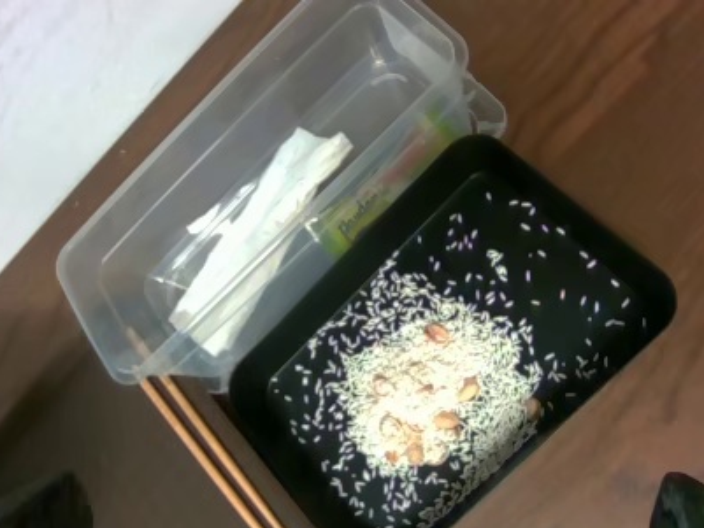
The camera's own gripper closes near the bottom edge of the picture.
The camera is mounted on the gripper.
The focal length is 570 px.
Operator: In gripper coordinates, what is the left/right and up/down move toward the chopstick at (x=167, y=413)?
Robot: 16.9 cm left; 20.6 cm down
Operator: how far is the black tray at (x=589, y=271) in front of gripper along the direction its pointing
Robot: around 29.4 cm
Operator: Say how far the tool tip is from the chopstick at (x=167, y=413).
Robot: around 42.5 cm
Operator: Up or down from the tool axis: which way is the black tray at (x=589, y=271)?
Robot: down
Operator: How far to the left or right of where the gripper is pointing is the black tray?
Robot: 15.1 cm right
